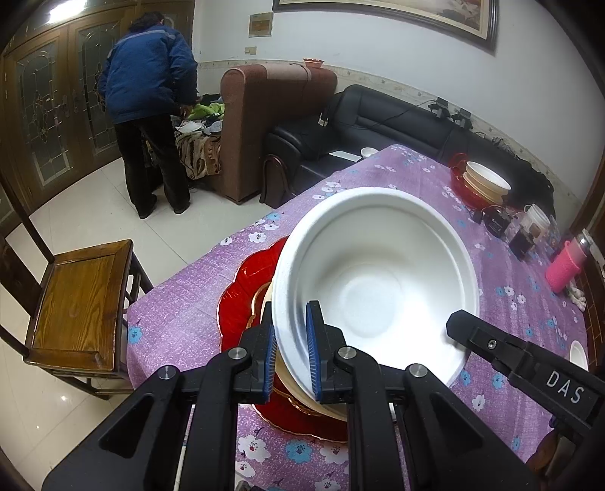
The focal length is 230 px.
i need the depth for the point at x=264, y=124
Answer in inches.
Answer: 48.7 inches
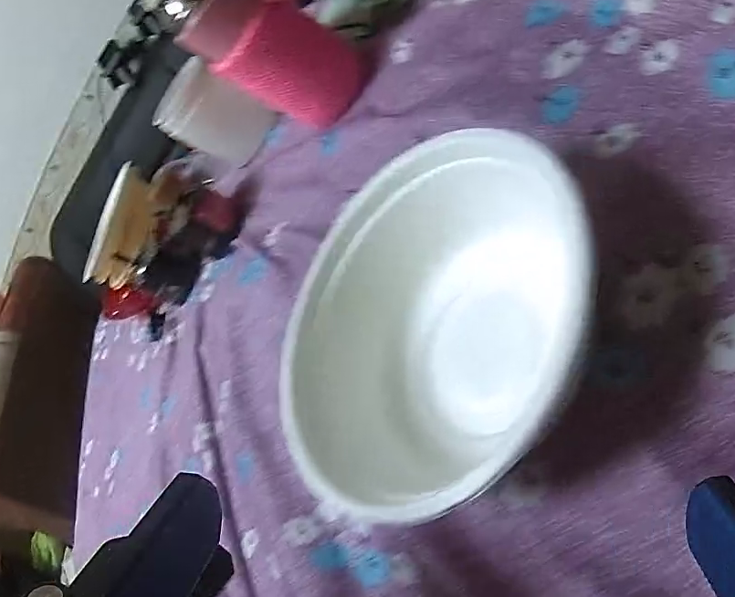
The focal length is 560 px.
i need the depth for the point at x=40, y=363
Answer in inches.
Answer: 63.0 inches
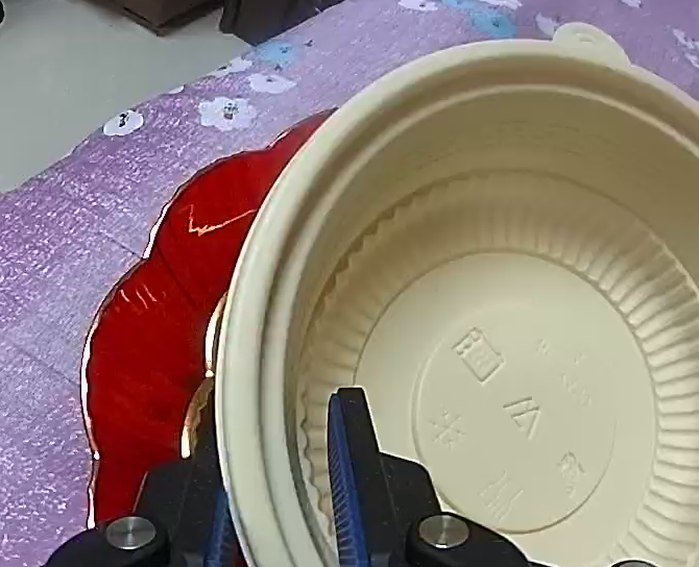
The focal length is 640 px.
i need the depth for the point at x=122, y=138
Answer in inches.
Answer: 8.8 inches
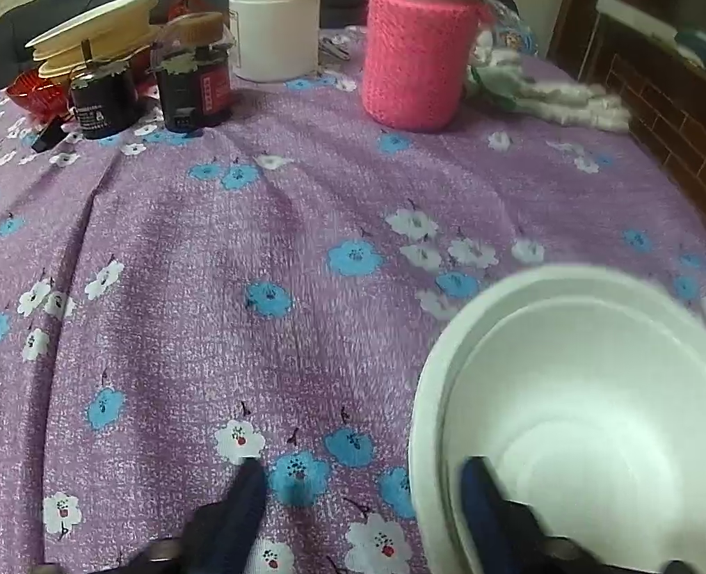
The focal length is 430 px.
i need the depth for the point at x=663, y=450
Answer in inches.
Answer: 5.3 inches
